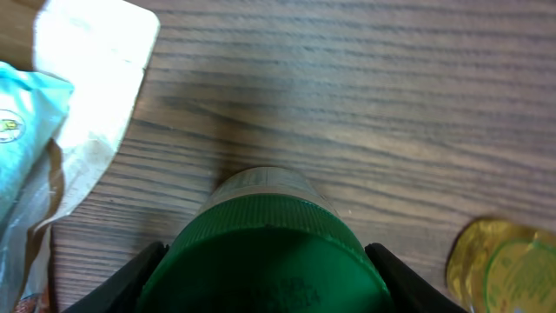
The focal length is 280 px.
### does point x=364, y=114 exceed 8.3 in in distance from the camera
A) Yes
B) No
B

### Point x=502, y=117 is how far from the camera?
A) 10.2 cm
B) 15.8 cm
B

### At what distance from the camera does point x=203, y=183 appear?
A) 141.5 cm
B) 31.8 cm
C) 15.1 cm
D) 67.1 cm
C

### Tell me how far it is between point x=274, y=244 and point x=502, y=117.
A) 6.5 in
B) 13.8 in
A

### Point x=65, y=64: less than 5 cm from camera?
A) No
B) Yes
A

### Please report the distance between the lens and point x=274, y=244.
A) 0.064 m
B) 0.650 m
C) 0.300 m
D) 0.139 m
A

